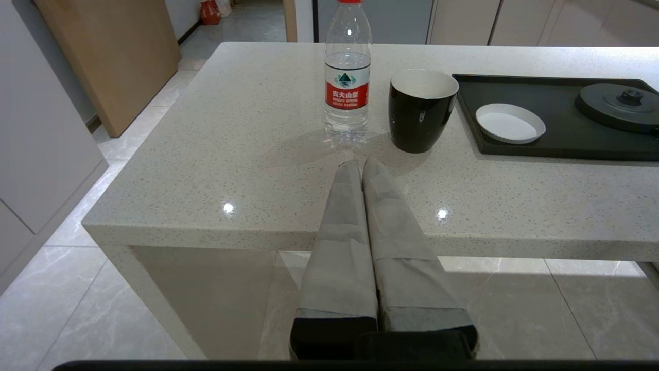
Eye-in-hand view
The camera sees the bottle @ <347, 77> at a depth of 17.0 inches.
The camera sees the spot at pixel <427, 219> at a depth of 15.6 inches.
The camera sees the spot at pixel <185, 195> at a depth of 16.2 inches.
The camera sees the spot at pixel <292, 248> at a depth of 15.2 inches.
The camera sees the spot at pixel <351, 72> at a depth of 16.9 inches.
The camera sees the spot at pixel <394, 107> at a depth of 17.8 inches.
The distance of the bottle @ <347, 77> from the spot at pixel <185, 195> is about 9.9 inches.
